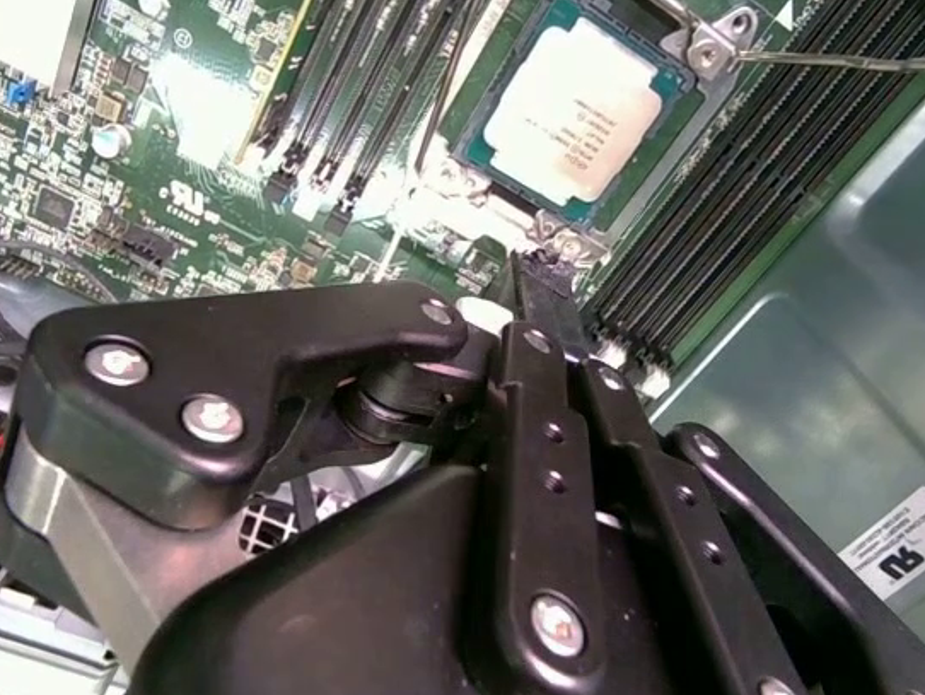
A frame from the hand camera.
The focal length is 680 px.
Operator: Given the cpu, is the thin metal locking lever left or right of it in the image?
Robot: Right.
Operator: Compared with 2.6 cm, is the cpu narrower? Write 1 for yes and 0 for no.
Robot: 0
